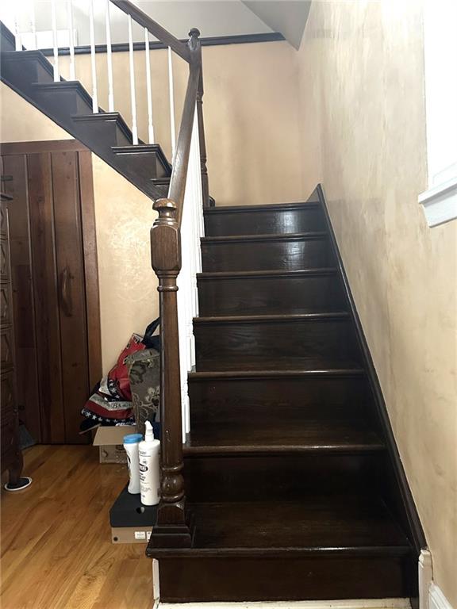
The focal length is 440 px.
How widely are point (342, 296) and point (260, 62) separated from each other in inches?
90.1

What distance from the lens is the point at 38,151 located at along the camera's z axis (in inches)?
130

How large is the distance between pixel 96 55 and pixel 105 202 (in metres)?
1.22

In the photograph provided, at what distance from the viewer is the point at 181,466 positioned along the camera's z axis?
1.31m

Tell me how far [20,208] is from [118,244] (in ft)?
2.56

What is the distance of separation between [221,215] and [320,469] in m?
1.68

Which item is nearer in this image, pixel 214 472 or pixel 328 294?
pixel 214 472

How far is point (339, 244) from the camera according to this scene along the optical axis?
222cm

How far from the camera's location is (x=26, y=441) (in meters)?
3.23

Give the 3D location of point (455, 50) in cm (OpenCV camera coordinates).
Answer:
(53, -59, 101)

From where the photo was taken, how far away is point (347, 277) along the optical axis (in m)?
2.09

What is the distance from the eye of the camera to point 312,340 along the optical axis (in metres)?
2.00

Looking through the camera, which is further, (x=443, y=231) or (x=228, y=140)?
(x=228, y=140)

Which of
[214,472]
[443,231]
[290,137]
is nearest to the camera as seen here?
[443,231]

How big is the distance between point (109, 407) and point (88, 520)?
93 cm

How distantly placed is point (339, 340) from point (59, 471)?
1972 millimetres

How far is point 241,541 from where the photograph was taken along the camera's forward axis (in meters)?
1.30

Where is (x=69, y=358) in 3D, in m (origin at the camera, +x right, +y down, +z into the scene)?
(-1.21, 0.41, 3.31)

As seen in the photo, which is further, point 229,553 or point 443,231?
point 229,553

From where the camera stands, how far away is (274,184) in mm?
3463

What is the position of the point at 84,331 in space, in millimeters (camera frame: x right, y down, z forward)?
(-1098, 203, 3326)

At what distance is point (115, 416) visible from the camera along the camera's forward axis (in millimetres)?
2920

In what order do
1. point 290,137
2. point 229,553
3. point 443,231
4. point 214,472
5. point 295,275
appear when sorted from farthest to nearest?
point 290,137 → point 295,275 → point 214,472 → point 229,553 → point 443,231
